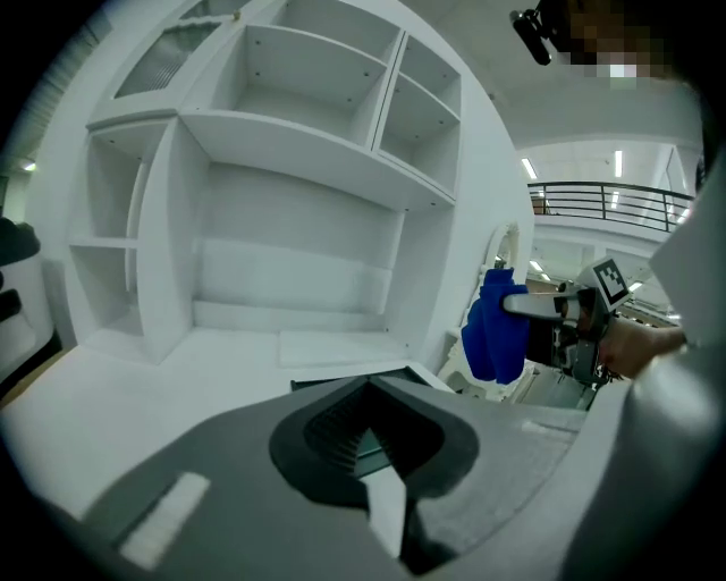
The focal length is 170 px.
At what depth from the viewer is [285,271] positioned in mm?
531

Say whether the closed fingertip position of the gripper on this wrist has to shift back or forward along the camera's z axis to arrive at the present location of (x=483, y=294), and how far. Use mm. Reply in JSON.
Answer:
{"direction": "forward", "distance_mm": 93}

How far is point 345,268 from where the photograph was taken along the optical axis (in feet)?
2.034

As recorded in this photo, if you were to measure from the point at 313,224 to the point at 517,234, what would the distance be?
4.900 feet

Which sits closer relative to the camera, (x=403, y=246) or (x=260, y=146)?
(x=260, y=146)

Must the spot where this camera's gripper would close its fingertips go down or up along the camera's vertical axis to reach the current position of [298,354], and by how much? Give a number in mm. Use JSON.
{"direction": "down", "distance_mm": 114}

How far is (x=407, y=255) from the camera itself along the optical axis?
0.617 meters

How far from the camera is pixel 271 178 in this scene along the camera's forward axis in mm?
437

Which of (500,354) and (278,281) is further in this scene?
(278,281)

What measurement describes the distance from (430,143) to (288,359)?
0.855 metres

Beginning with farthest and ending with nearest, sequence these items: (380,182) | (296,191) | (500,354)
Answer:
1. (296,191)
2. (380,182)
3. (500,354)

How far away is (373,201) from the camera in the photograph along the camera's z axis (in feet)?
1.894

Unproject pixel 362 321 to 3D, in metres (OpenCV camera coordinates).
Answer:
(-0.011, 0.118, 0.667)

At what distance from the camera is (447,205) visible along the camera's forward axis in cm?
45.6

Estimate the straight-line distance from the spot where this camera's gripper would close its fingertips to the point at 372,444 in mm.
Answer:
150

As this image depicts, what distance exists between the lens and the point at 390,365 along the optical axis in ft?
1.588

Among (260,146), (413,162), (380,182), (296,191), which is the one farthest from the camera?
(413,162)

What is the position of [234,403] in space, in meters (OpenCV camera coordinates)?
(-0.237, 0.203, 0.232)

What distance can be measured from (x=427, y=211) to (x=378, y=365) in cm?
52.6

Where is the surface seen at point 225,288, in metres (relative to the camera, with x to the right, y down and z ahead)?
(-0.448, -0.010, 0.458)

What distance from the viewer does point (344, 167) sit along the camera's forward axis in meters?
0.371

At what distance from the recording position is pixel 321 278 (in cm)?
59.0

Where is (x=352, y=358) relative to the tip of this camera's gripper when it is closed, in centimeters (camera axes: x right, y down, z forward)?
(-4.5, 13.6, 35.9)

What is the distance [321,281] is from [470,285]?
90.8 cm

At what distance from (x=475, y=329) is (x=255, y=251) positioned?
0.593 meters

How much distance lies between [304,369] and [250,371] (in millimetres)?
128

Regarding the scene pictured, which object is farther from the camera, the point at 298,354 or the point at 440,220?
the point at 440,220
